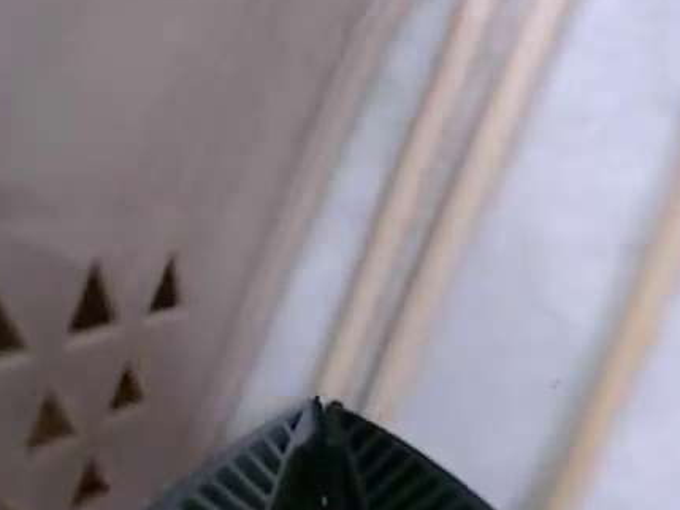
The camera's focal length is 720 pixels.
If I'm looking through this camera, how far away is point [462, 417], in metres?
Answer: Looks like 0.124 metres.
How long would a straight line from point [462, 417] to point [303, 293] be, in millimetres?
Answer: They're about 36 millimetres apart.
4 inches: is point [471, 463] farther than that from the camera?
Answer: yes
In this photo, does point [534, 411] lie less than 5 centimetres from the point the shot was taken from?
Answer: no
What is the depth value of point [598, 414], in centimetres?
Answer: Roughly 11.7 centimetres from the viewpoint.
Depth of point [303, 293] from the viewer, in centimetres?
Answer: I'd say 13.1 centimetres.
